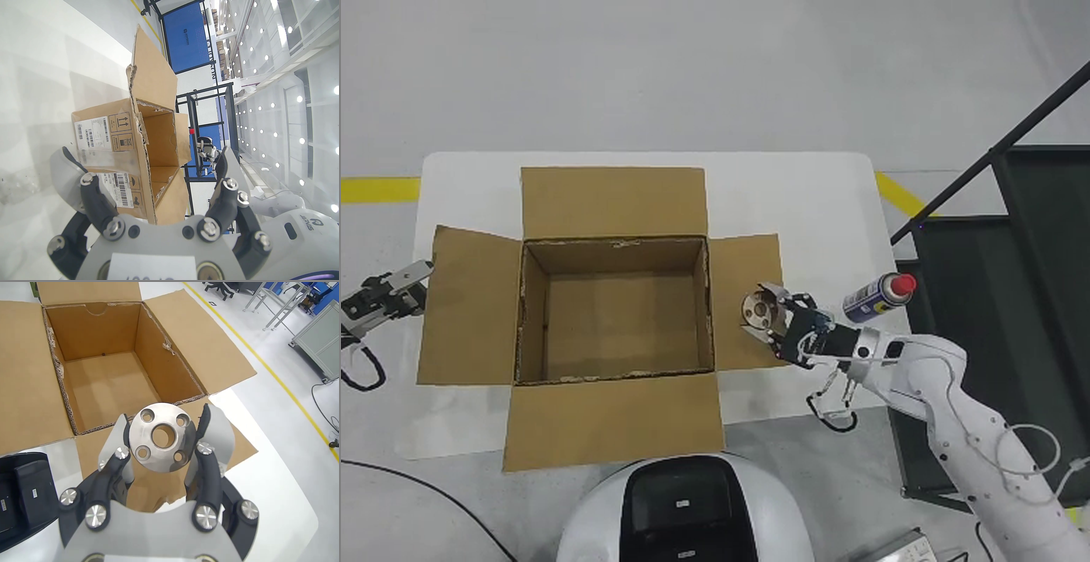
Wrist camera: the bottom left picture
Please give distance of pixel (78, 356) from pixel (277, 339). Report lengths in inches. Estimated: 130.8 inches.
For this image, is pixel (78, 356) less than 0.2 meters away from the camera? no
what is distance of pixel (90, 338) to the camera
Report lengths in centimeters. 36.1 centimeters or so.
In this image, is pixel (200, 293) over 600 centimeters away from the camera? no
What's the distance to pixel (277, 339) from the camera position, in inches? 101.8 inches from the camera.
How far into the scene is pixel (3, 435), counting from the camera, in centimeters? The camera is 14.1 centimeters from pixel (3, 435).
